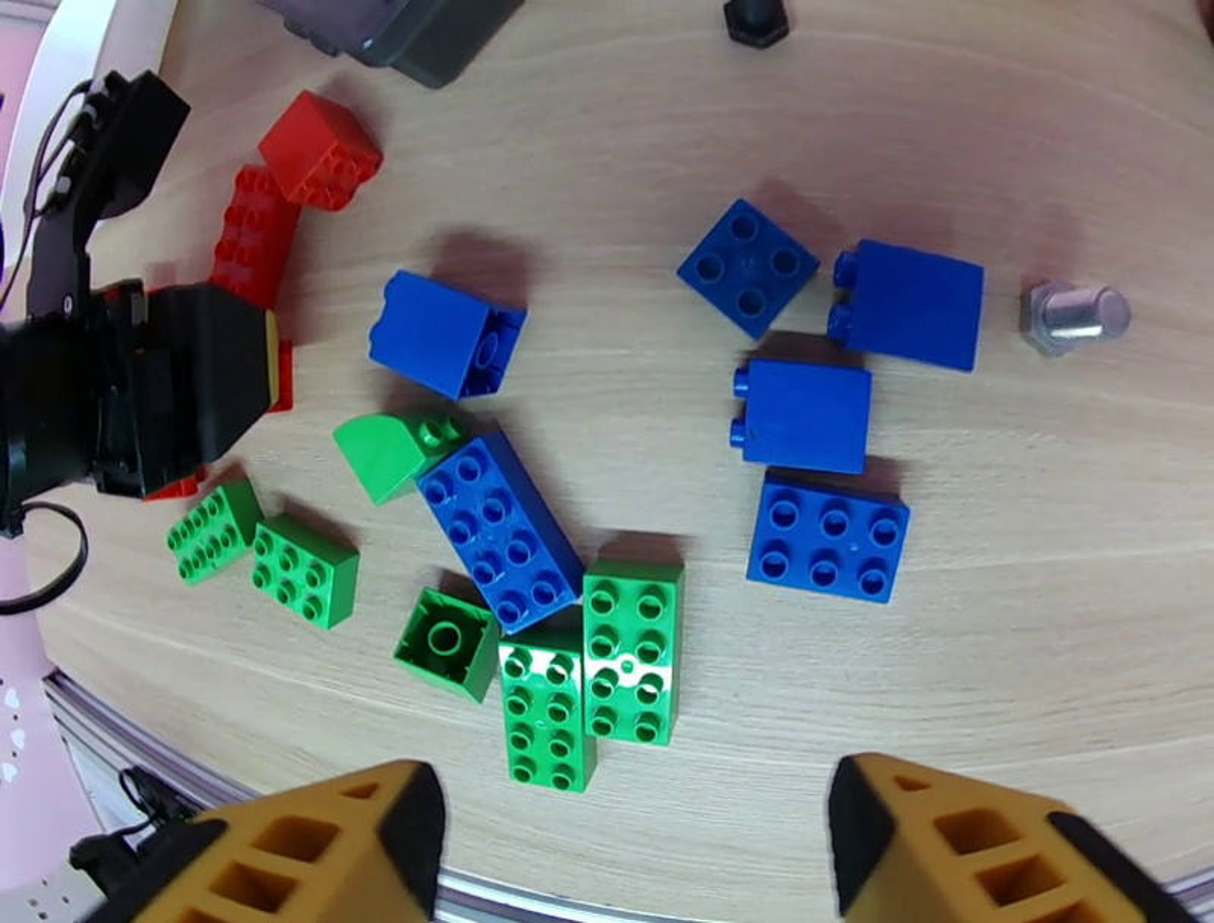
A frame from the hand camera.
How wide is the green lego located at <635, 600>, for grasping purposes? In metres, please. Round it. 0.03 metres
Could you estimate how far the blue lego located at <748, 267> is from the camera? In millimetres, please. 180 millimetres
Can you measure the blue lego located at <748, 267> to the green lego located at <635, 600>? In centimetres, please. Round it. 11 centimetres
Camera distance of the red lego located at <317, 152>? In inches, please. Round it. 8 inches
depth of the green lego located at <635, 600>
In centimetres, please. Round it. 21 centimetres
